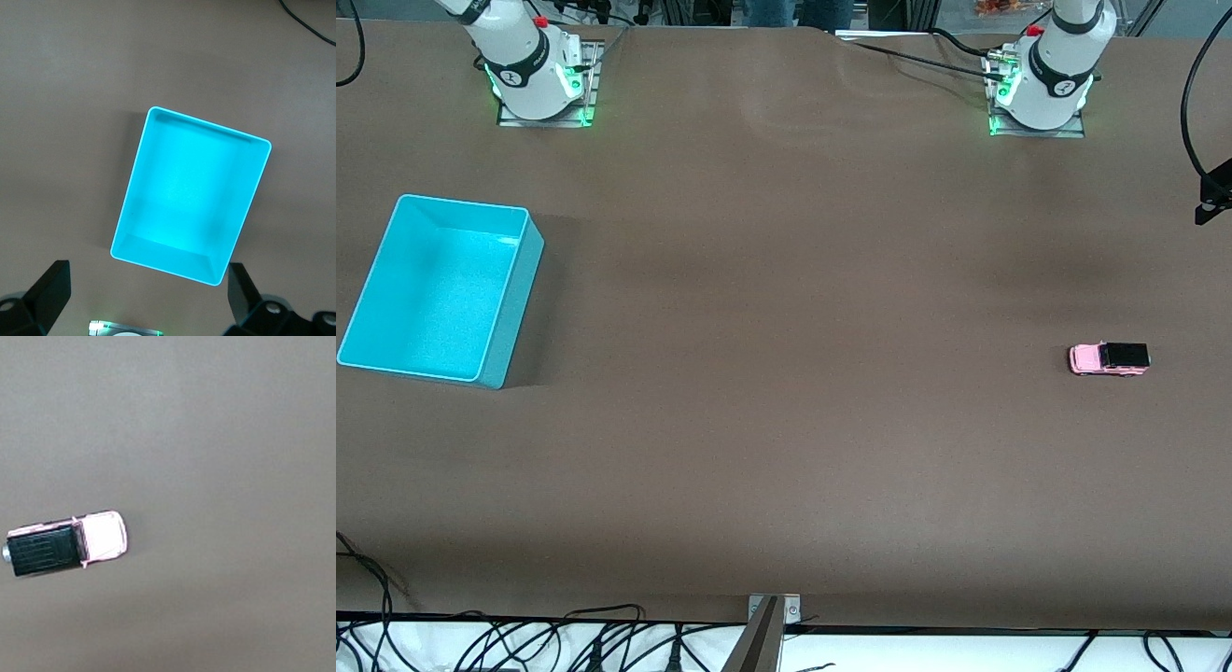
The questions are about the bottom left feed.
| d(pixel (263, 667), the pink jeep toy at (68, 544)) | 26.9 centimeters |
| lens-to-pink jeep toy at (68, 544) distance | 55.1 centimeters |
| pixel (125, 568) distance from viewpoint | 59.5 centimeters |
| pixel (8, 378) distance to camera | 57.6 centimeters |
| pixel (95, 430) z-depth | 58.5 centimeters |
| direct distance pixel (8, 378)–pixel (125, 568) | 24.2 centimeters |
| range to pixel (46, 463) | 58.4 centimeters |
